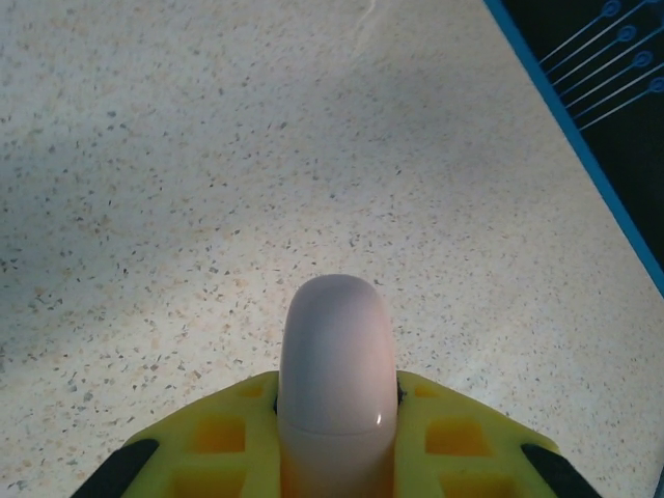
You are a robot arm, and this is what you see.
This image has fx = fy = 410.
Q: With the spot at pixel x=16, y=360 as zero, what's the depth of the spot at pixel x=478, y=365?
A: It's 13.3 centimetres farther away.
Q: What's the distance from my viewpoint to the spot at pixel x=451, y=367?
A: 29.0 centimetres or so.
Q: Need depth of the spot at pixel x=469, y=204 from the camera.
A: That's 36.3 centimetres.
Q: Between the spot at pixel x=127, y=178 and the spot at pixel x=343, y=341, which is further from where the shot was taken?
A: Probably the spot at pixel x=127, y=178.
